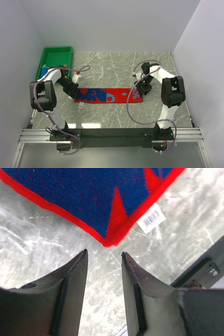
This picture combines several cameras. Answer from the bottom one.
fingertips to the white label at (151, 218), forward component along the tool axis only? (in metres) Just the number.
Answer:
0.064
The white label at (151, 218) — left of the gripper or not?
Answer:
No.
